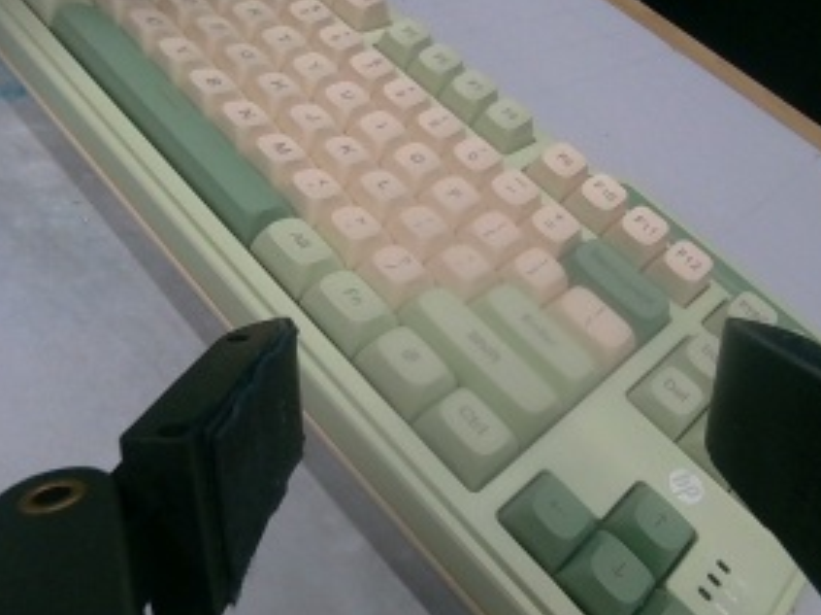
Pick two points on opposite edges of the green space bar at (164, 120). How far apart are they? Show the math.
Real size ≈ 1.7 cm
Edges: (150, 135), (188, 99)
Size in pixels = √((188 − 150)² + (135 − 99)²) = 52 px
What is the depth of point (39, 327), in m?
0.169
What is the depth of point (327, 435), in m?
0.168
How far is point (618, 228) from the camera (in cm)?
21.5
